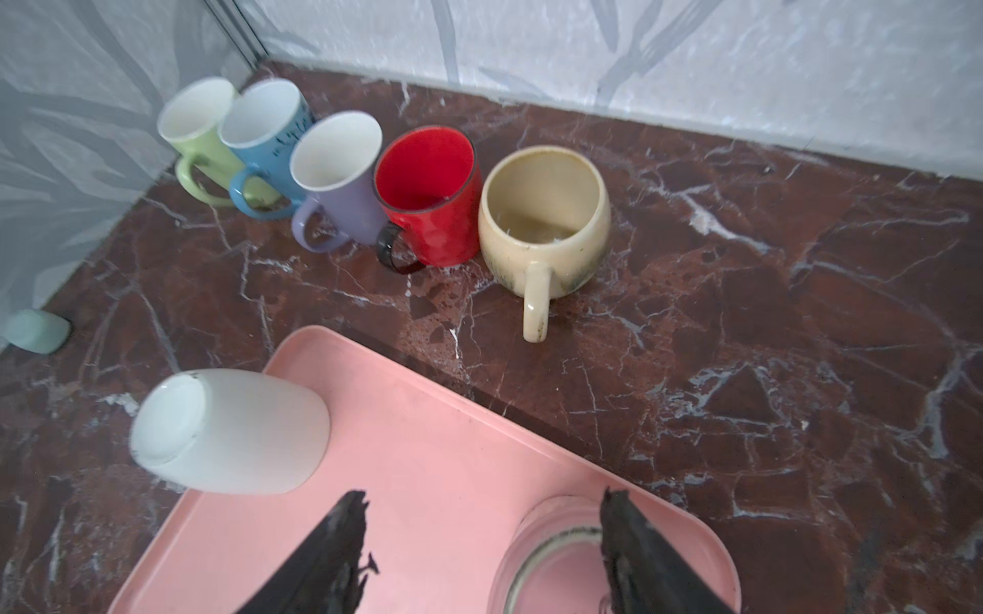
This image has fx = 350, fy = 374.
If this photo were printed and then turned round through a full circle, which side would the white mug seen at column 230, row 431 be on, right or left? Answer: Left.
Tap the handle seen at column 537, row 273 on its side nearest the white mug. Does it scoot right or left as the camera sees it? Answer: Right.
Cutting away the image from the bottom up, is the white mug gone before the handle? Answer: Yes.
